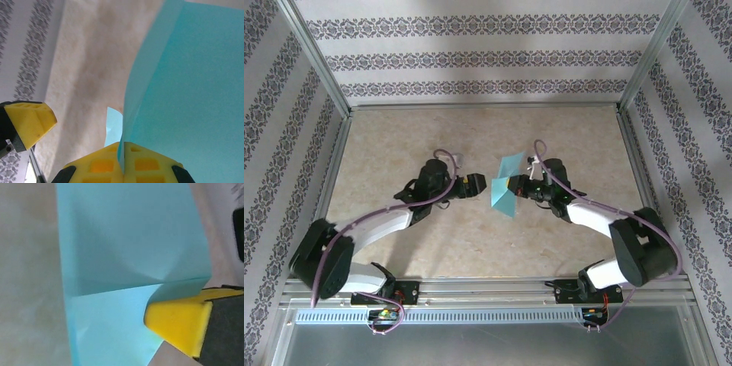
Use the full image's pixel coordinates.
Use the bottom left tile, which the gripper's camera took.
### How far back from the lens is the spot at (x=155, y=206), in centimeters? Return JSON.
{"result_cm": 21.3}

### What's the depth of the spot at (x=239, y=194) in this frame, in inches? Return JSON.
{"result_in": 26.6}

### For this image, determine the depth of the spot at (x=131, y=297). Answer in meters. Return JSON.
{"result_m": 0.182}

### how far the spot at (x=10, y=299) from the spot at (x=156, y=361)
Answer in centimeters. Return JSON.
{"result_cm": 19.5}

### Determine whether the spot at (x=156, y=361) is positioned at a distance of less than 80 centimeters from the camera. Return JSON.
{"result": true}

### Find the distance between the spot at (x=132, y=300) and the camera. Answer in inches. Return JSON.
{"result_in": 7.2}

